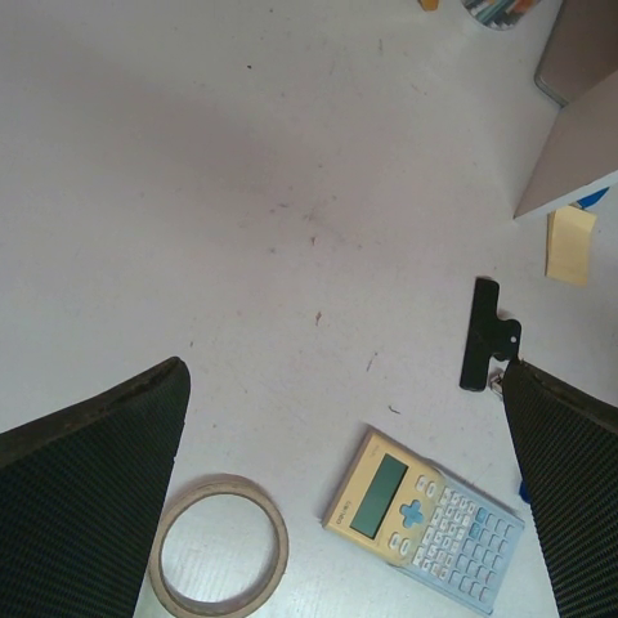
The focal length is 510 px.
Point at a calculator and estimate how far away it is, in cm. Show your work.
Location: (440, 531)
Edge pixels: (402, 570), (454, 479)
Span in pixels = sqrt((454 - 402)^2 + (570 - 479)^2) = 105 px
Actual span: about 7.9 cm
Distance from the camera = focal length * actual span / span in pixels = 510 * 7.9 / 105 = 38.4 cm
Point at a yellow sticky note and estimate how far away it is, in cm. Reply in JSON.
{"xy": [572, 224], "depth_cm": 49.9}
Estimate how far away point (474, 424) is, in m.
0.436
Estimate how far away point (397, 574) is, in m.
0.391
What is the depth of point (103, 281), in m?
0.347
